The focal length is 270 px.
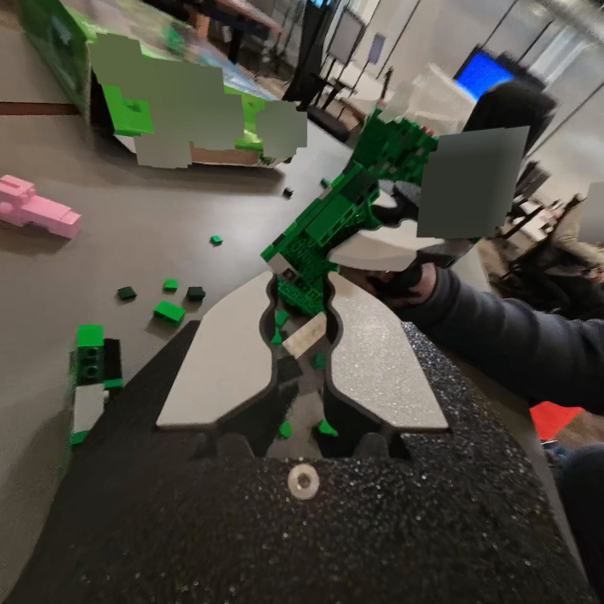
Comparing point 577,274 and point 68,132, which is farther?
point 577,274

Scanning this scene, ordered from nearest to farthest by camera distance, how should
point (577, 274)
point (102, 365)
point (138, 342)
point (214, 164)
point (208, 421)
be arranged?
point (208, 421), point (102, 365), point (138, 342), point (214, 164), point (577, 274)

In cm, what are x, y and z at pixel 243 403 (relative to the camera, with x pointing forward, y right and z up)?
(6.8, -1.5, -2.5)

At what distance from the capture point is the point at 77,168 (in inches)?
8.81

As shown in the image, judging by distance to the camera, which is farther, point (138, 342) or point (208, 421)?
point (138, 342)

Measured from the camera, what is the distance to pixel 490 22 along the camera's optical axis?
14.160 feet

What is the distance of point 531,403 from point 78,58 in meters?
0.641

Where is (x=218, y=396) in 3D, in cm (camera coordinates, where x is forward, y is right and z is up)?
(7.0, -2.2, -2.4)

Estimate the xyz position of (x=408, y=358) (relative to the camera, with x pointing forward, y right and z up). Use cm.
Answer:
(8.1, 3.1, -1.7)

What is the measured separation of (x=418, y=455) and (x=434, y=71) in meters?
0.644

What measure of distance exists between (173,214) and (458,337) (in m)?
0.313

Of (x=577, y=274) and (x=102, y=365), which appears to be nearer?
(x=102, y=365)

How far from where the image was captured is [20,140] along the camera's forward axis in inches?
8.41

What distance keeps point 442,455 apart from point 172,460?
2.24 inches

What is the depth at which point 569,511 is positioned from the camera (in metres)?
0.295

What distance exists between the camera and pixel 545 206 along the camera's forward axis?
3.593 meters

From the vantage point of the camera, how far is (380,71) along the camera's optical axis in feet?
15.739

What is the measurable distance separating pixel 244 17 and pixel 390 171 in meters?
2.828

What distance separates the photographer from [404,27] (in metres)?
4.732

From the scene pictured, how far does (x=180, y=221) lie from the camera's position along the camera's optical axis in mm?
241

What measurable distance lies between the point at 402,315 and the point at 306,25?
2.147 metres

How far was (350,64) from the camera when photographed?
470.5 centimetres

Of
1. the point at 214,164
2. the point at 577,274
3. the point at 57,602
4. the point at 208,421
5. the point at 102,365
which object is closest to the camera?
the point at 57,602
